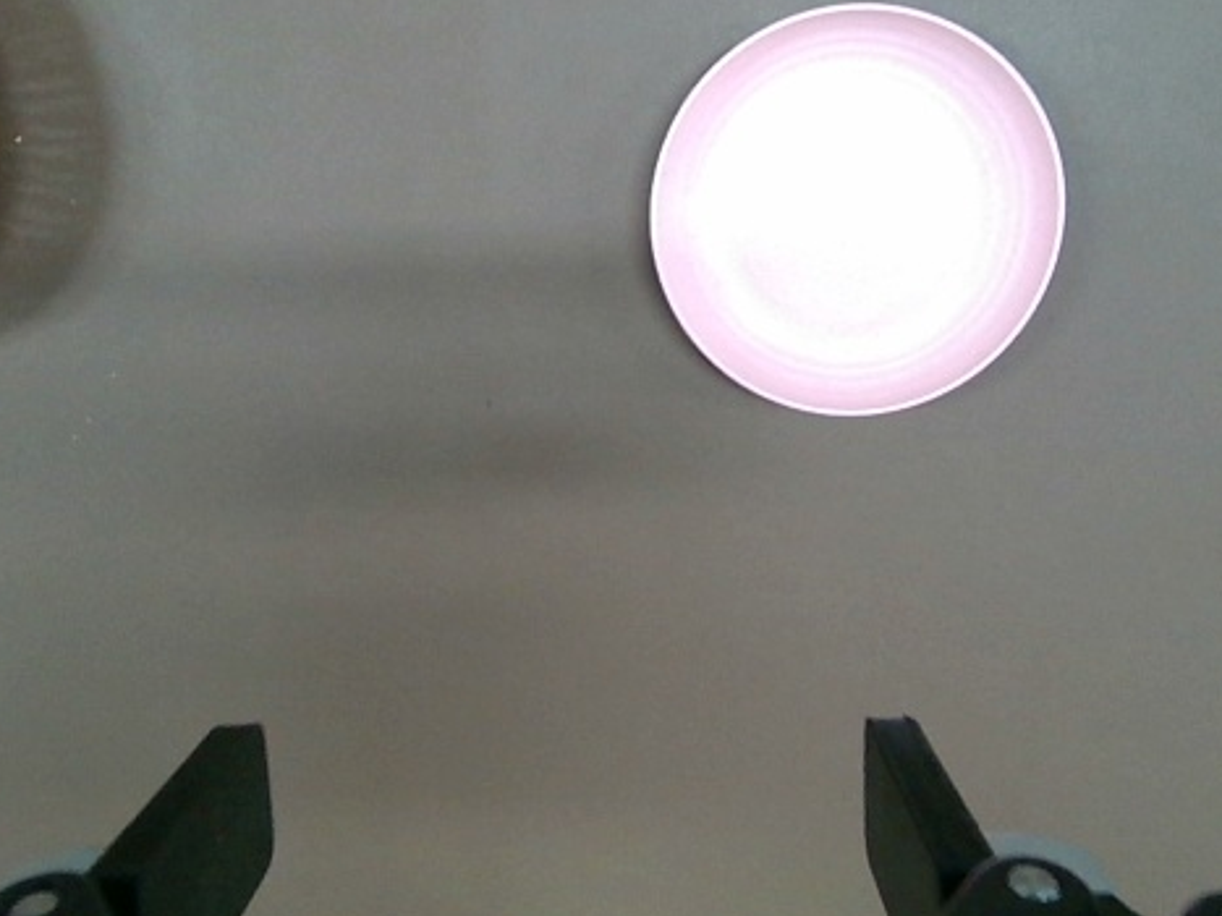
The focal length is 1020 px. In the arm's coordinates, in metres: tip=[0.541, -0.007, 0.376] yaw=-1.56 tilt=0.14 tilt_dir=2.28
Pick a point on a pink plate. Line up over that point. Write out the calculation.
Pink plate: at (856, 189)
Where the gripper would land: (683, 336)
Error right in the picture ≈ 0.086 m
Error up in the picture ≈ 0.075 m
Picture right, in the arm's axes = (cos(yaw), sin(yaw)) = (cos(-1.56), sin(-1.56)) = (0.011, -1.000)
Picture up, in the arm's axes = (-sin(yaw), cos(yaw)) = (1.000, 0.011)
Move = error right × picture right + error up × picture up = 0.086 × (0.011, -1.000) + 0.075 × (1.000, 0.011) = (0.076, -0.085) m
New position = tip + move = (0.541, -0.007) + (0.076, -0.085) = (0.617, -0.092) m
Distance to move = √(0.076² + (-0.085)²) = 0.114 m
Lined up already (within 0.02 m)? 0.114 ≥ 0.02, so no
